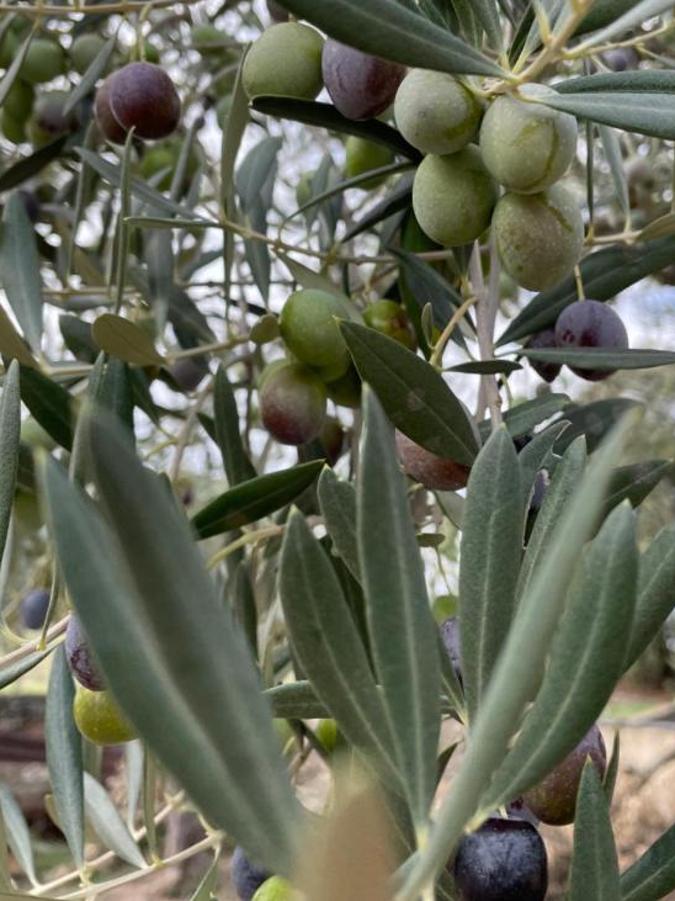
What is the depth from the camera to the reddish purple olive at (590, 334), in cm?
22.1
